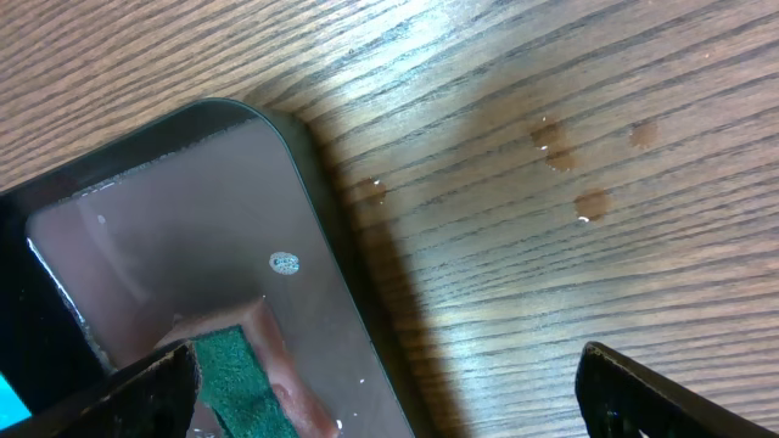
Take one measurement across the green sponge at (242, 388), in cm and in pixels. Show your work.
True span ≈ 3.1 cm
Edge pixels: (211, 405), (266, 377)
Apparent span = √((266 - 211)² + (405 - 377)²) = 62 px
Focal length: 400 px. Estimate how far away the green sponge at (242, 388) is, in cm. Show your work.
Distance = focal length · true span / apparent span = 400 · 3.1 / 62 = 20.0 cm
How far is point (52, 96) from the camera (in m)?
0.181
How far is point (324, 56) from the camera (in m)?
0.155
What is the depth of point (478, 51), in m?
0.145
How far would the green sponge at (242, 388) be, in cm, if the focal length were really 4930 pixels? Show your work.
Distance = focal length · true span / apparent span = 4930 · 3.1 / 62 = 246.5 cm
